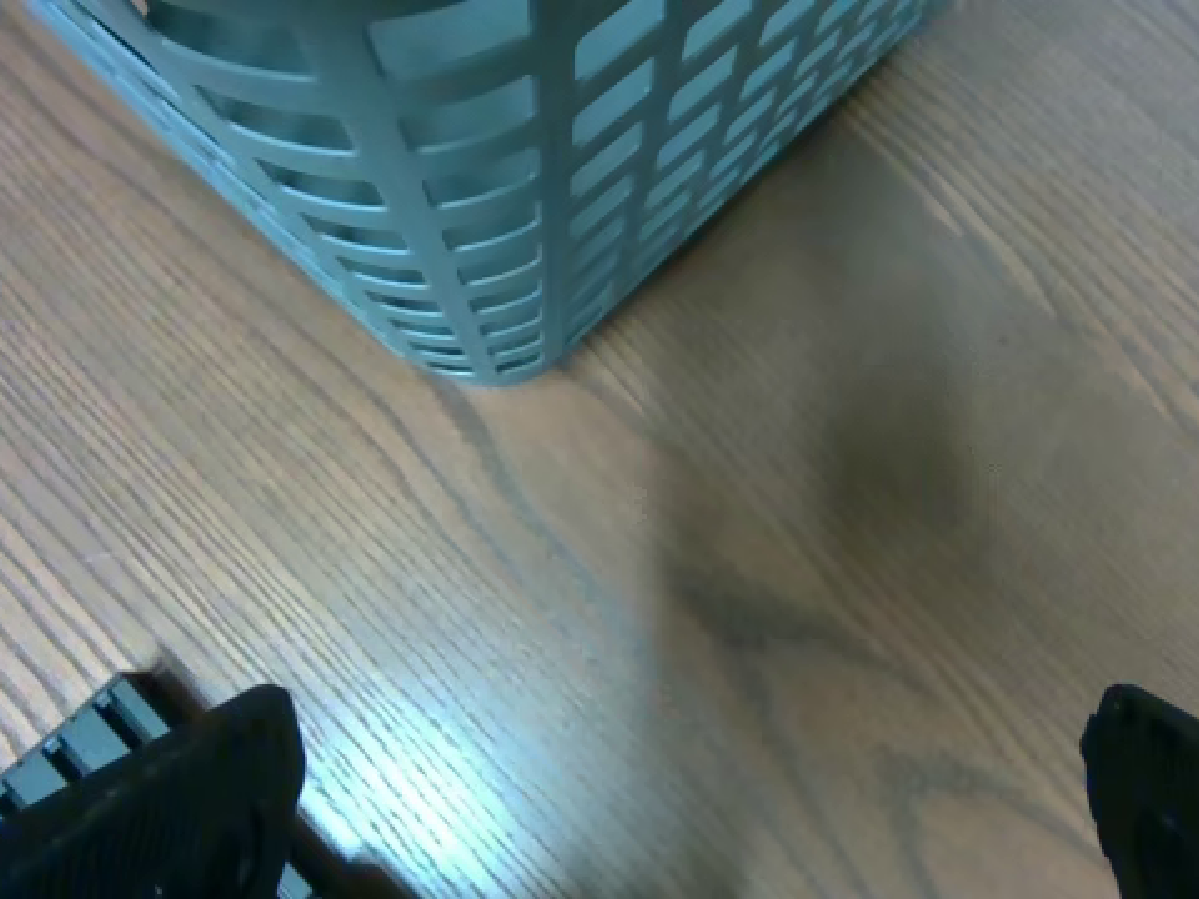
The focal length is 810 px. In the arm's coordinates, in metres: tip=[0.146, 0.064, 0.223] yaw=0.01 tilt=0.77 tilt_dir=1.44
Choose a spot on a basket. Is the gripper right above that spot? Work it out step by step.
Basket: pixel (473, 151)
Going straight down, the gripper lands at: (604, 715)
Gap right in the image ≈ -0.037 m
Gap up in the image ≈ 0.106 m
Image right, in the arm's axes = (cos(yaw), sin(yaw)) = (cos(0.01), sin(0.01)) = (1.000, 0.010)
Image up, in the arm's axes = (-sin(yaw), cos(yaw)) = (-0.010, 1.000)
Move = gap right × image right + gap up × image up = -0.037 × (1.000, 0.010) + 0.106 × (-0.010, 1.000) = (-0.038, 0.106) m
New position = tip + move = (0.146, 0.064) + (-0.038, 0.106) = (0.108, 0.170) m
Length of the move = √((-0.038)² + 0.106²) = 0.113 m
Lined up (within 0.02 m)? 0.113 ≥ 0.02, so no
